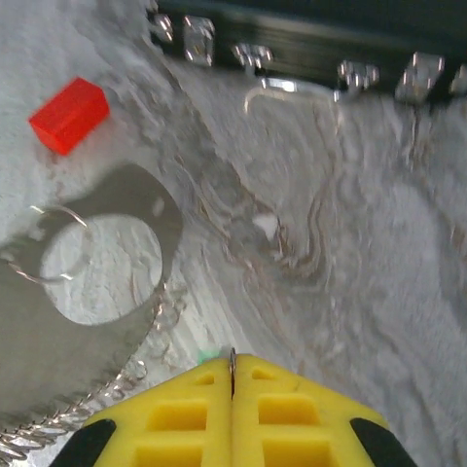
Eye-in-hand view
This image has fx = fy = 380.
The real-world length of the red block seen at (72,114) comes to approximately 6 cm.
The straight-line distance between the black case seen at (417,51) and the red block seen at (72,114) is 28 cm.
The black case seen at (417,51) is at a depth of 31 cm.
